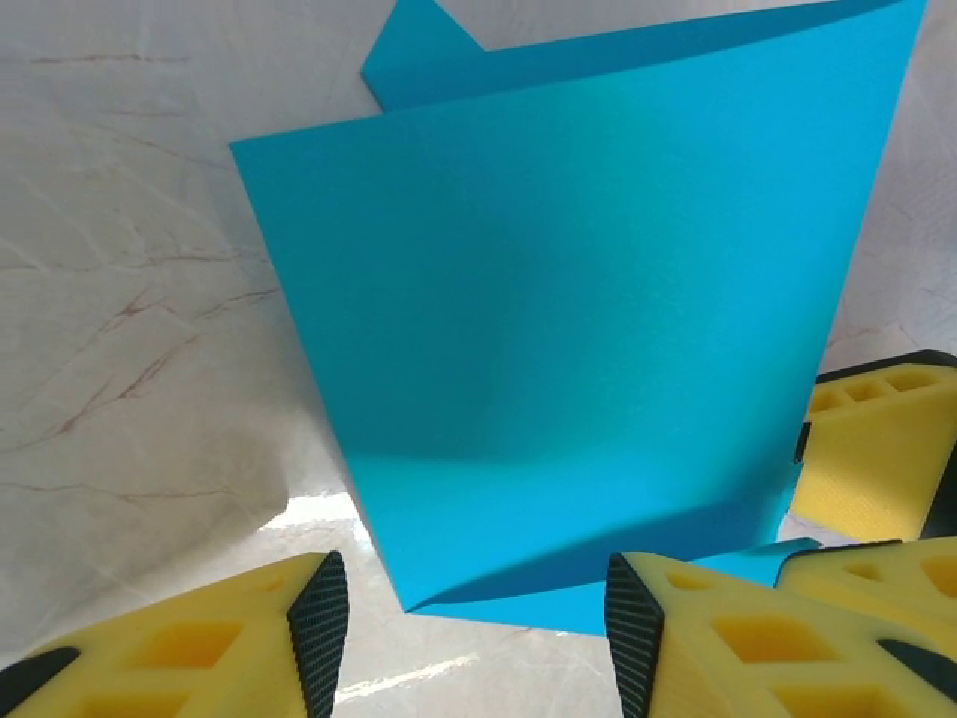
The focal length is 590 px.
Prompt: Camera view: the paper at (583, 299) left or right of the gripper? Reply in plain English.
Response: In the photo, the paper at (583, 299) is found to the right of the gripper.

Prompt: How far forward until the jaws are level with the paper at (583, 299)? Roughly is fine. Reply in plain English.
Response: Looking down the gripper's axis, the fingertips are behind the paper at (583, 299) by 3 cm.

